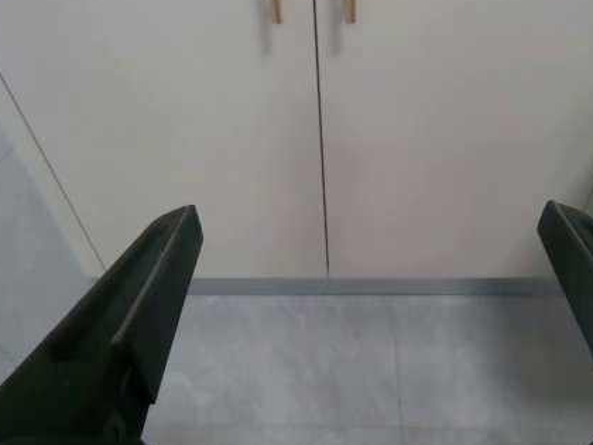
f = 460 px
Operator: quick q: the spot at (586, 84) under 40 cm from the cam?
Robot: no
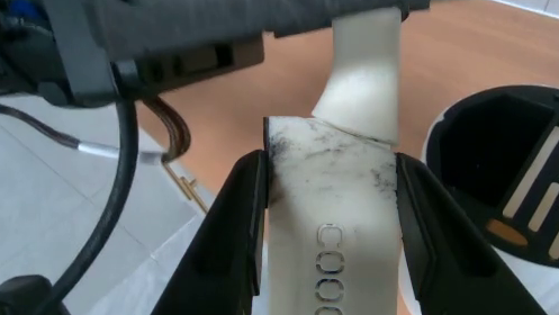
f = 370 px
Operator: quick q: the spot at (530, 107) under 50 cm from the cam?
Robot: yes
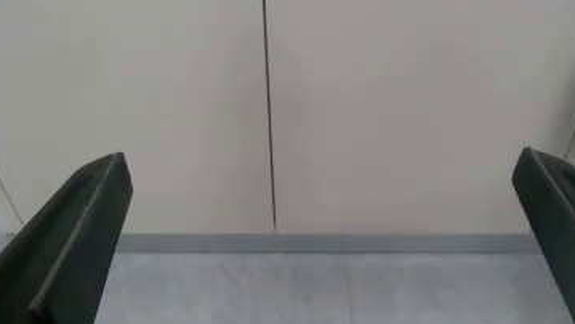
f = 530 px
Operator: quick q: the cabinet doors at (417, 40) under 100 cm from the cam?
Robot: yes
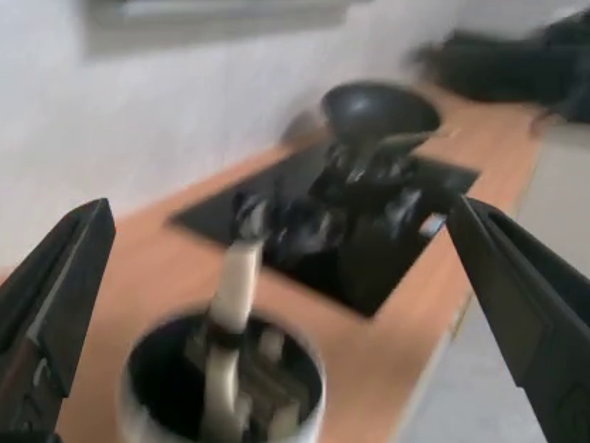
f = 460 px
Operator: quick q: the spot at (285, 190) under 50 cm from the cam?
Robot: no
